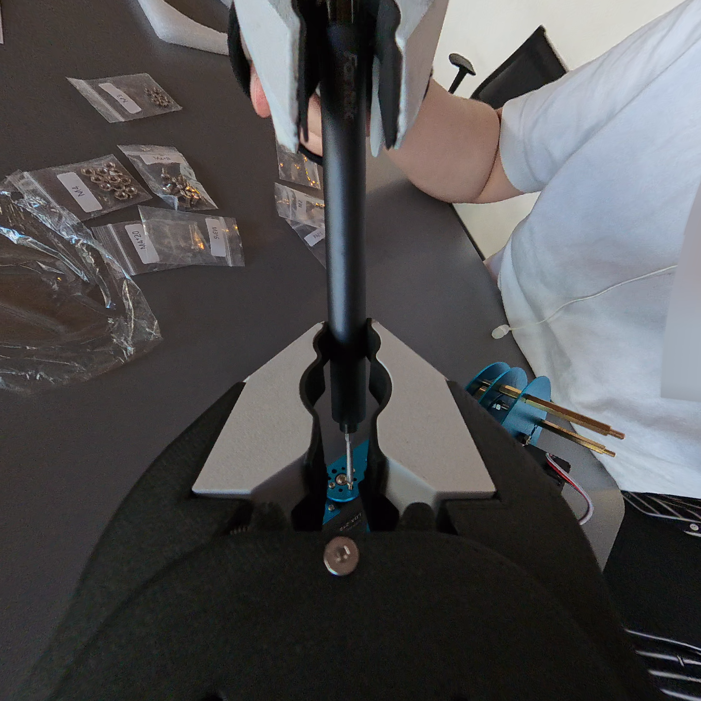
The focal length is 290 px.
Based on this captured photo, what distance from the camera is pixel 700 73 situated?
0.707 feet

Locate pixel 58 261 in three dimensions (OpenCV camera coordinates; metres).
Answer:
(-0.172, -0.052, 0.173)

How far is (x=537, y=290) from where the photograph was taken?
33.0 centimetres

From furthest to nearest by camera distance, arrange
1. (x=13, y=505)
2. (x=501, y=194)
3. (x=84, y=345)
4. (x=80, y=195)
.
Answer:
(x=501, y=194)
(x=80, y=195)
(x=84, y=345)
(x=13, y=505)

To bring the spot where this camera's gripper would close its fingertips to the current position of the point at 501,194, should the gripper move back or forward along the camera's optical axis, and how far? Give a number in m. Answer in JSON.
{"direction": "forward", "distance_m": 0.232}

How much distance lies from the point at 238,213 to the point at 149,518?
0.243 metres

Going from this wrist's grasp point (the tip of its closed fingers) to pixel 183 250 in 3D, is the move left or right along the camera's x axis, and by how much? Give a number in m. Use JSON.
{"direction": "left", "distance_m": 0.116}

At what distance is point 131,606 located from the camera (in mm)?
45

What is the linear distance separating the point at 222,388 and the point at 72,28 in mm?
312

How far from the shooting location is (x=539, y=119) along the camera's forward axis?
1.030ft

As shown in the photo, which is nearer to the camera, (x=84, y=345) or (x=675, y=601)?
(x=84, y=345)

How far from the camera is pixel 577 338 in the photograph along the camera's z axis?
0.305 m

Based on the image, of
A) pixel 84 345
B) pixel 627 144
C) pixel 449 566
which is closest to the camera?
pixel 449 566

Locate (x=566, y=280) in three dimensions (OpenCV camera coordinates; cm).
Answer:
(22.2, -7.2, 30.2)

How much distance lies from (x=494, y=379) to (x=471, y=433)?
13.6 centimetres

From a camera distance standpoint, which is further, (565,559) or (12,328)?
(12,328)

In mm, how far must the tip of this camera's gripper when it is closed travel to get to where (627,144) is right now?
302

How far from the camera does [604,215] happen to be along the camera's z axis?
0.268 meters

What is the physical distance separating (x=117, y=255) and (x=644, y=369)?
43.6 cm

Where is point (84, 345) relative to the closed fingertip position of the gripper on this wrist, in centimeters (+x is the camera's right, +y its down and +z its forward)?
(-14.6, 1.2, 1.0)

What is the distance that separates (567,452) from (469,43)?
9.232 feet

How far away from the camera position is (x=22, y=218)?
17.2cm

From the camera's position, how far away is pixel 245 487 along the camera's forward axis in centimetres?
6.5

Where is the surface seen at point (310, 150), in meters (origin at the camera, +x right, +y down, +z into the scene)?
(-0.028, -0.141, 0.207)

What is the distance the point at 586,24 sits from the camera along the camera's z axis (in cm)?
162.7

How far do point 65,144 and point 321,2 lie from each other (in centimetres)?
20.8

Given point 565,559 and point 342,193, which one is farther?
point 342,193
